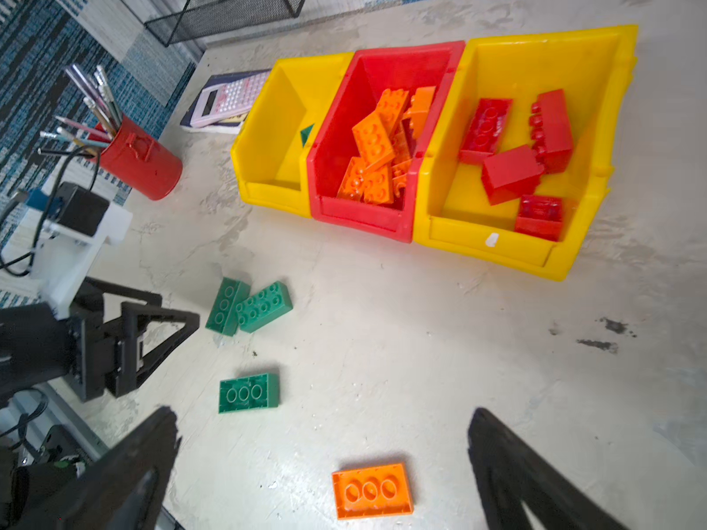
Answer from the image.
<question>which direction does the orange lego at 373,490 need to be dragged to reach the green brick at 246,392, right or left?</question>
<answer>Left.</answer>
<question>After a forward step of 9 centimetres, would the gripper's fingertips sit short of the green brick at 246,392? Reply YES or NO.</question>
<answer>YES.</answer>
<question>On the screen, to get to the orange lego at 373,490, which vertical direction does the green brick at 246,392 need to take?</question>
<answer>Down.</answer>
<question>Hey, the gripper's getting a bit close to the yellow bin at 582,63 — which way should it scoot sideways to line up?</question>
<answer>Right.</answer>
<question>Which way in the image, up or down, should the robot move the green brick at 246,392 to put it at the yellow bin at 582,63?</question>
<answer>Up.</answer>
